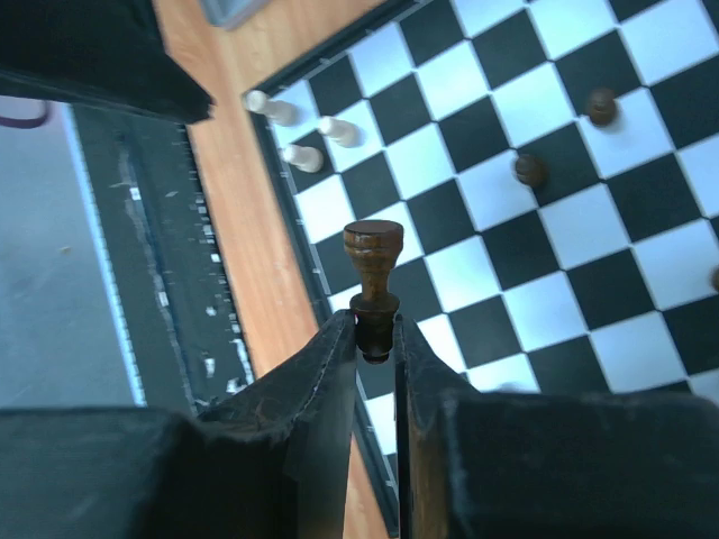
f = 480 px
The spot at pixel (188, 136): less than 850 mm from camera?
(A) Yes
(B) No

(A)

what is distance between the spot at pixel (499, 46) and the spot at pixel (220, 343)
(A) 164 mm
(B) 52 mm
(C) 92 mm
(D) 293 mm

(D)

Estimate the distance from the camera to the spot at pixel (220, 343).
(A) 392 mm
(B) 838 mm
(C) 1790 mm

(A)

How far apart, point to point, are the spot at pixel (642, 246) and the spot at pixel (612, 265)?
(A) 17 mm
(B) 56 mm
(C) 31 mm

(A)

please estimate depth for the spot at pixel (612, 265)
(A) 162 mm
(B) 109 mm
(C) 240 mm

(C)

